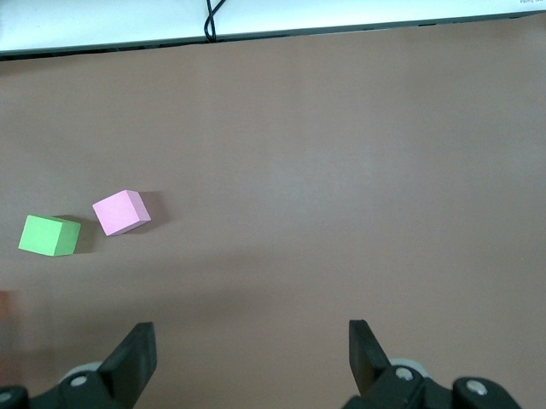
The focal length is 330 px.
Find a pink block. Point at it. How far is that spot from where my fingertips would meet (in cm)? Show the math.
Where the fingertips would meet: at (253, 325), depth ~ 16.4 cm
Pink block: at (122, 212), depth ~ 55.9 cm
Ahead = object depth - fingertip depth = 55.9 - 16.4 = 39.5 cm
Right of the fingertips ~ -24.9 cm
Down from the fingertips ~ -4.8 cm
Straight-line distance = sqrt(ahead**2 + right**2 + down**2) = sqrt(39.5**2 + (-24.9)**2 + (-4.8)**2) = 46.9 cm
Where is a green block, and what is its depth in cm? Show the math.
Pixel: (49, 236)
Edges: (45, 254), (54, 217)
Apparent size = sqrt((54 - 45)**2 + (254 - 217)**2) = 38 px
Physical size ~ 6.3 cm
Distance from the camera = focal length * physical size / apparent size = 330 * 6.3 / 38 = 54.7 cm
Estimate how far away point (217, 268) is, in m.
0.62
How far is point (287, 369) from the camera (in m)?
0.61
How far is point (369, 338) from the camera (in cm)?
12.9
